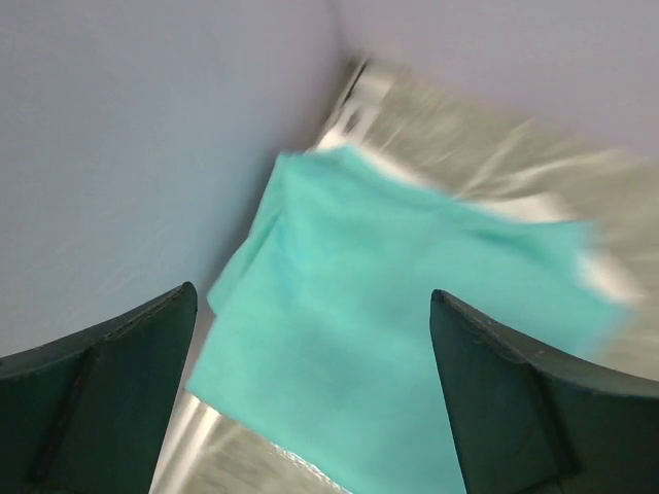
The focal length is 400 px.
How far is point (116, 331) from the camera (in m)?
0.10
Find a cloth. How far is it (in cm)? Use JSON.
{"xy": [316, 357], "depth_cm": 29.3}
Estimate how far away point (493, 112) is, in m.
0.33
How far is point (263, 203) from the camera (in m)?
0.32
